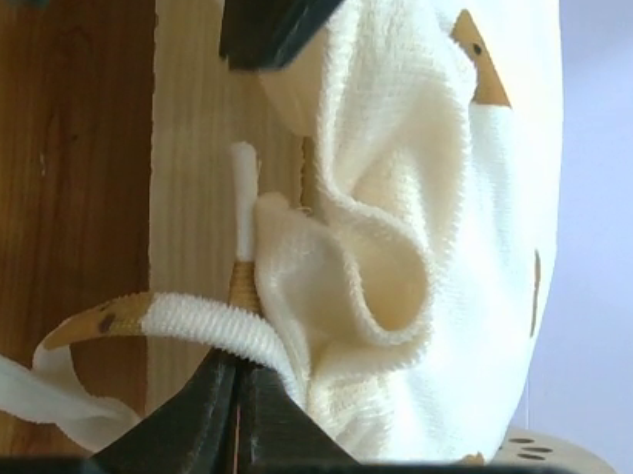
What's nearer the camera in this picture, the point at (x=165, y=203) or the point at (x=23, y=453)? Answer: point at (x=165, y=203)
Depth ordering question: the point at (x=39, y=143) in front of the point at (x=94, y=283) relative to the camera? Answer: Yes
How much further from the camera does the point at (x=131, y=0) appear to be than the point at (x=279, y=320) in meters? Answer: 0.191
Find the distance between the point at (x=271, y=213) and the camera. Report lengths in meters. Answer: 0.124
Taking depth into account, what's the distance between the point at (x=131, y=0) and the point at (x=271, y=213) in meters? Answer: 0.246
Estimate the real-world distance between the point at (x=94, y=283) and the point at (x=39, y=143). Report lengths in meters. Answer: 0.072
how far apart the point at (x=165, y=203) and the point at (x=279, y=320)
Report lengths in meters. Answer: 0.067
